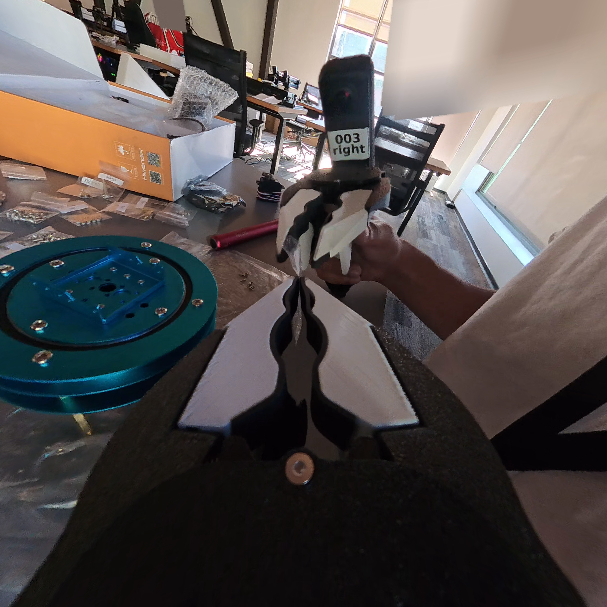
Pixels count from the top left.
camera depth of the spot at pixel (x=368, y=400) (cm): 7
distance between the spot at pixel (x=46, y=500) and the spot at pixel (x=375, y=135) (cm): 233
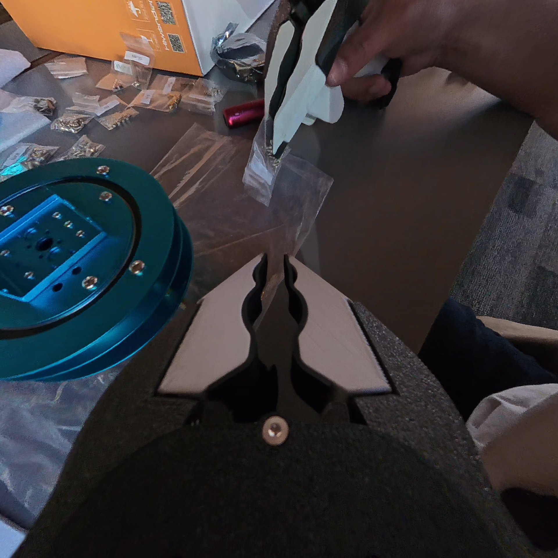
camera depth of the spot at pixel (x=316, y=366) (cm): 7
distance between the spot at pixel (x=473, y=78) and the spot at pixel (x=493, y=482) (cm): 38
